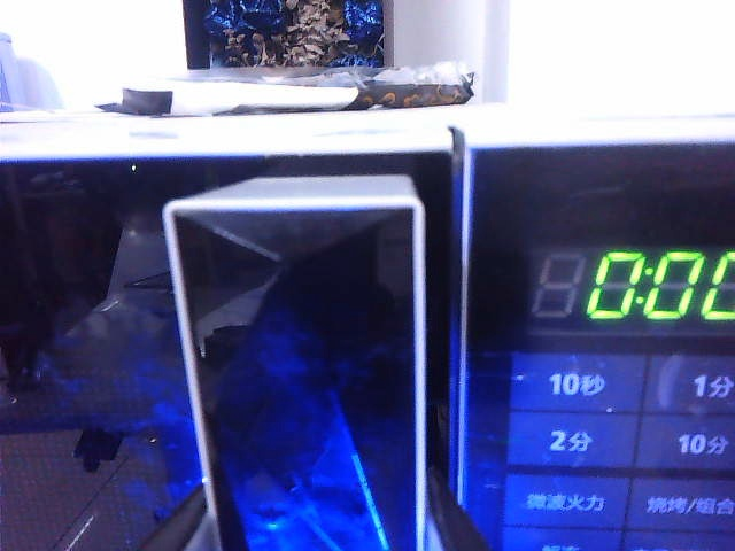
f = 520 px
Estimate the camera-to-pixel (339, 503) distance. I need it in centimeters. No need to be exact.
8 centimeters
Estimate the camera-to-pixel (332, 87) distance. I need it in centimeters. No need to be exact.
26 centimeters
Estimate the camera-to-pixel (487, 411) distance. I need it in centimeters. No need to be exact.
11 centimeters
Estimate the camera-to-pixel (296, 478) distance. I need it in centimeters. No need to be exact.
8 centimeters
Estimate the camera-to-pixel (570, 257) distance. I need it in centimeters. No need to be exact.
10 centimeters
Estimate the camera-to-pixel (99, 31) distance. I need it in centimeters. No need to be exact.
67 centimeters
